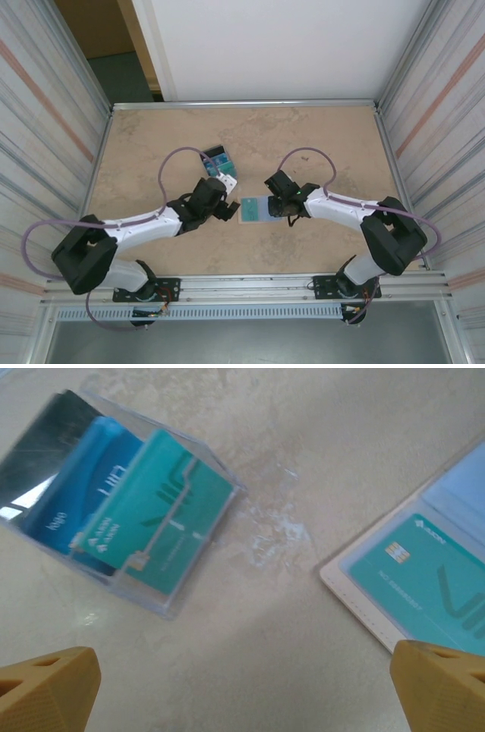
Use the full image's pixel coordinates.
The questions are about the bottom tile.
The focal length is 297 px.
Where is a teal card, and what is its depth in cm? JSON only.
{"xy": [424, 581], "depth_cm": 15.6}
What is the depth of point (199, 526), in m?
0.197
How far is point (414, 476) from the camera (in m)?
0.184
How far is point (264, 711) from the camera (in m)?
0.161
